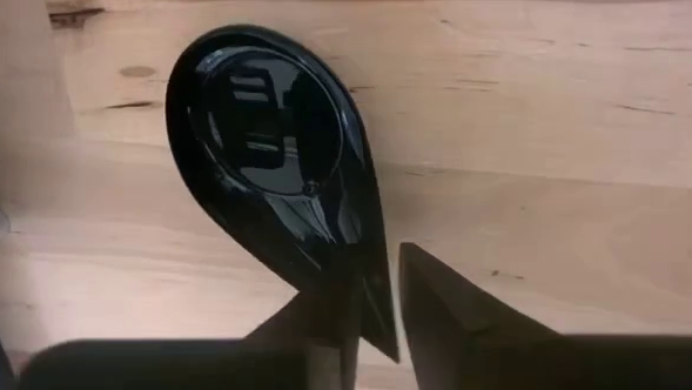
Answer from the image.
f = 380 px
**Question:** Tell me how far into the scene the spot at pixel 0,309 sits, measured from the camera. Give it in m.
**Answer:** 0.139 metres

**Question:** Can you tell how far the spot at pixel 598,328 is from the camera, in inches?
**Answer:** 5.1 inches

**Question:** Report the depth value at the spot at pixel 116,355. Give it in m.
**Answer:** 0.034 metres

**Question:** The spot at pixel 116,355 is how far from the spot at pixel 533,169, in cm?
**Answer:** 10.8 centimetres

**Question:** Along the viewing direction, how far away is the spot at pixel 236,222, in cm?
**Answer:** 10.7 centimetres

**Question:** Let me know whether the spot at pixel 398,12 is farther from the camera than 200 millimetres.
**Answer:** no

